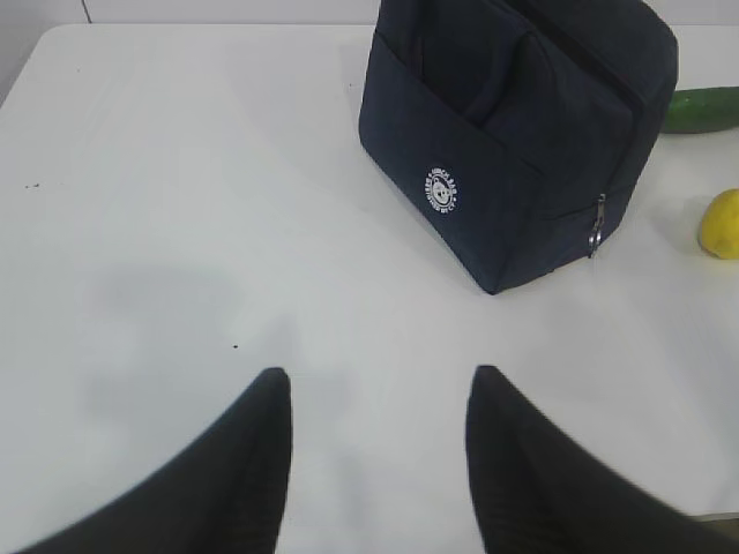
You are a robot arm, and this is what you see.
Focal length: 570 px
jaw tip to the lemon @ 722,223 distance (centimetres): 45
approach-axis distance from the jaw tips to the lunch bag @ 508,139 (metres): 0.27
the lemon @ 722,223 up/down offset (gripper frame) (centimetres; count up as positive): -6
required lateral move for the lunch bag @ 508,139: right
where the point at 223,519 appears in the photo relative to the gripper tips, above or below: below
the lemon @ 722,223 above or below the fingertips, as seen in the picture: above
